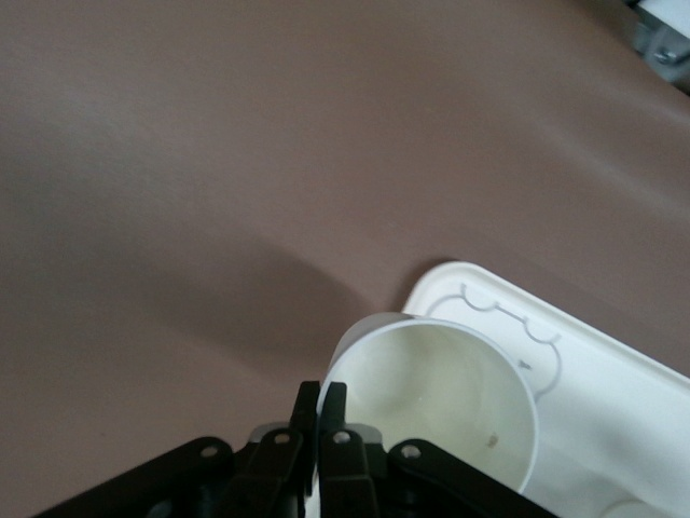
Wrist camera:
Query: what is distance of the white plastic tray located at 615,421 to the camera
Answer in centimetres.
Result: The image puts the white plastic tray located at 615,421 at a depth of 29.0 cm.
